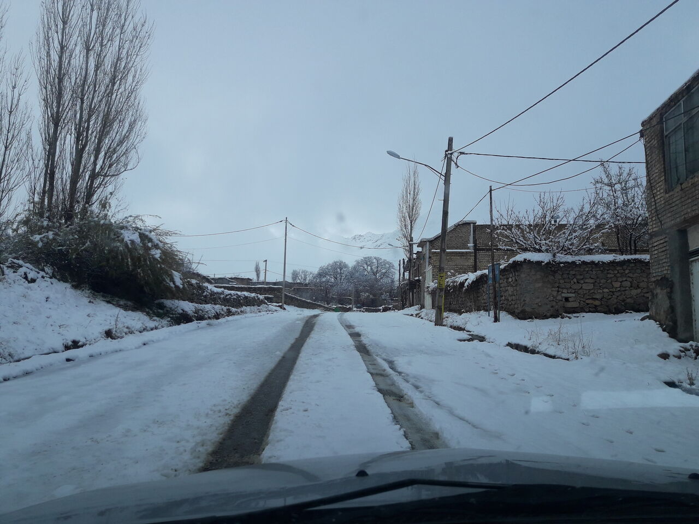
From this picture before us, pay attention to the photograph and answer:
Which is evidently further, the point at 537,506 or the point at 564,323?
the point at 564,323

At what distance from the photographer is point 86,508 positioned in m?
1.94

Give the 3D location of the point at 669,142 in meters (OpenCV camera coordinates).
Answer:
(7.21, -2.70, 10.03)

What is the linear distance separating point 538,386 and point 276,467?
17.1 feet

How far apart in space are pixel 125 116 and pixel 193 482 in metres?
16.8

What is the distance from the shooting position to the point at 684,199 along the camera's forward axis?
9.16 metres

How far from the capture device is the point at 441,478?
2107 millimetres

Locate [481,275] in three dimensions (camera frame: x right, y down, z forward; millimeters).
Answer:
(5302, 557, 17797)

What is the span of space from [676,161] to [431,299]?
792 inches

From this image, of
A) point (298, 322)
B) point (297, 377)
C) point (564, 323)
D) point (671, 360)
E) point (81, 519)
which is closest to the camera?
point (81, 519)

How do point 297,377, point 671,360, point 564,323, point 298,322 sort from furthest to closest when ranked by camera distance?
point 298,322
point 564,323
point 671,360
point 297,377

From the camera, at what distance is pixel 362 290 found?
7769 cm

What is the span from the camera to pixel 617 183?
19.8 m

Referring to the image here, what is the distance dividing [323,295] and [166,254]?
61790 millimetres

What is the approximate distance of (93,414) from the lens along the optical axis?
4805 mm

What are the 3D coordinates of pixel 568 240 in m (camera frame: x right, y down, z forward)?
(9.19, -0.90, 18.62)

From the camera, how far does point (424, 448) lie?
3.92 m

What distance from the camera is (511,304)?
15.4 metres

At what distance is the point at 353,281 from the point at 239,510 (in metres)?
70.6

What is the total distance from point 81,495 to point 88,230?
12771 millimetres

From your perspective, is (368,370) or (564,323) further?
(564,323)

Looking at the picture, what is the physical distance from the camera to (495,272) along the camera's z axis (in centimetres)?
1485

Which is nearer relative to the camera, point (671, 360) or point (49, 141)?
point (671, 360)
